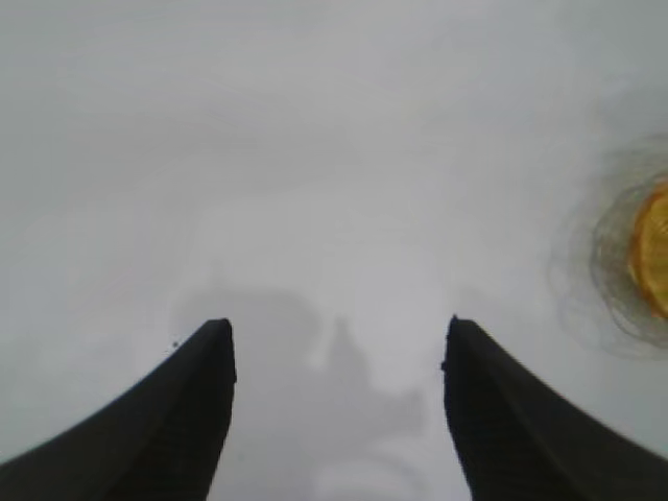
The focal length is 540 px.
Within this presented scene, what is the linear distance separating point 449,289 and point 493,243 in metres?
0.04

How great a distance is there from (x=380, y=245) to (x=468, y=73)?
0.435 ft

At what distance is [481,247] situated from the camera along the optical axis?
343 mm

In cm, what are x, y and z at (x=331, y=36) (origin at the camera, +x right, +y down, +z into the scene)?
(-0.6, -14.0, 37.7)

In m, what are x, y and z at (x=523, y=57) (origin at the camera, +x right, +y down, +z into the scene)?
(0.124, -0.121, 0.367)

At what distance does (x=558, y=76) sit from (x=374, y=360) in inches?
8.83

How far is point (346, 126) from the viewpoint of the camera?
0.36 m

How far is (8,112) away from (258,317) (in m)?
0.23

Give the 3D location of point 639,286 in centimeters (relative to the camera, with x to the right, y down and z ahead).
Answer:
(17.3, 2.9, 31.6)

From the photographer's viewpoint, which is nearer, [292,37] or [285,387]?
[285,387]

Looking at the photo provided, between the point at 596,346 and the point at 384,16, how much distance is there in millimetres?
257

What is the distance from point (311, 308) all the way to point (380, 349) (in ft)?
0.16

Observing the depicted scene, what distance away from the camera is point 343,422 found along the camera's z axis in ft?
1.07

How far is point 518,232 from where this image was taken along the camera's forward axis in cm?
34.3

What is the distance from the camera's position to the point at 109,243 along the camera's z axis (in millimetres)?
357

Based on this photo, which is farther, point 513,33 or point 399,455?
point 513,33

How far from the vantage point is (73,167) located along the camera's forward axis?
366 mm

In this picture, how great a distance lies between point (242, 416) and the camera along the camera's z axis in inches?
13.04

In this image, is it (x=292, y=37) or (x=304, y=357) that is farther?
(x=292, y=37)

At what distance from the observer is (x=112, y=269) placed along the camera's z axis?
353 millimetres

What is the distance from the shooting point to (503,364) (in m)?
0.10
